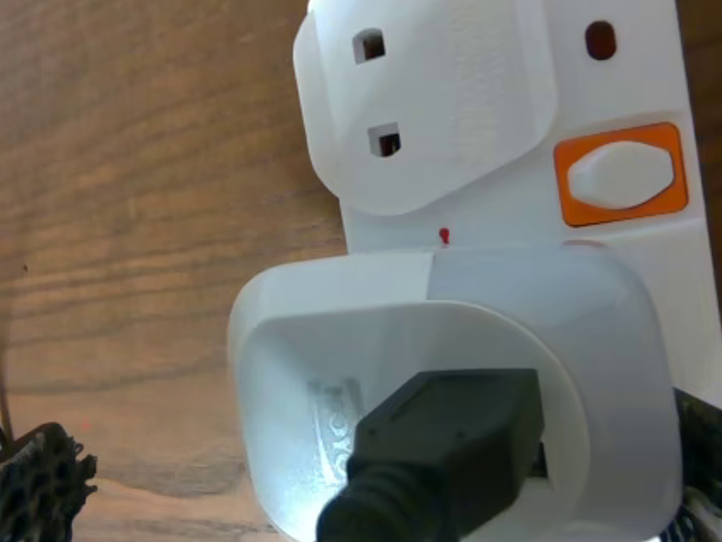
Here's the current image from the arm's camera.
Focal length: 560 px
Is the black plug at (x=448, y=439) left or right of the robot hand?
For the black plug at (x=448, y=439), it's right.

